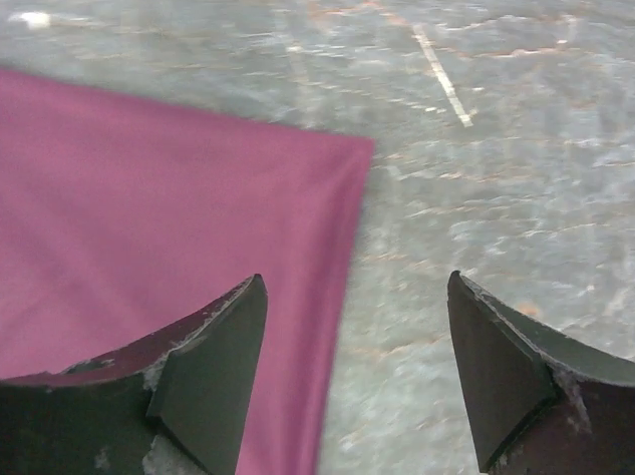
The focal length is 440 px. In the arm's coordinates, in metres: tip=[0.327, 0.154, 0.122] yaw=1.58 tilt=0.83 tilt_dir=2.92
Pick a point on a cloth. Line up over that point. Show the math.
Cloth: at (122, 199)
Where the gripper would land: (312, 248)
Error right in the picture ≈ -0.103 m
Error up in the picture ≈ 0.029 m
Picture right, in the arm's axes = (cos(yaw), sin(yaw)) = (cos(1.58), sin(1.58)) = (-0.009, 1.000)
Picture up, in the arm's axes = (-sin(yaw), cos(yaw)) = (-1.000, -0.009)
Move = error right × picture right + error up × picture up = -0.103 × (-0.009, 1.000) + 0.029 × (-1.000, -0.009) = (-0.028, -0.103) m
Target = tip + move = (0.327, 0.154) + (-0.028, -0.103) = (0.299, 0.051) m
Length of the move = √((-0.028)² + (-0.103)²) = 0.107 m
Lined up to begin with (within 0.02 m)? 0.107 ≥ 0.02, so no
